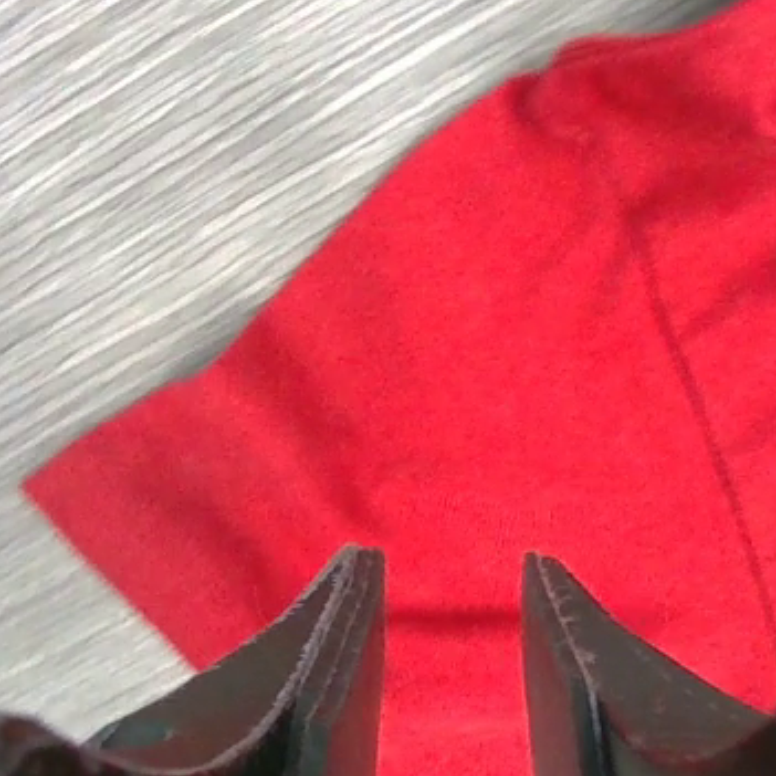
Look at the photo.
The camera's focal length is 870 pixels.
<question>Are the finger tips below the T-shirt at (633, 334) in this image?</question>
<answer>yes</answer>
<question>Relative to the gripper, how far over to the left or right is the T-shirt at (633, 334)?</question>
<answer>right 4.4 cm</answer>
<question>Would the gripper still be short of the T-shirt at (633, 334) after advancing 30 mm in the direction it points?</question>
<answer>yes</answer>
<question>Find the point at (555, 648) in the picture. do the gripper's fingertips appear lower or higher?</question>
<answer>higher</answer>
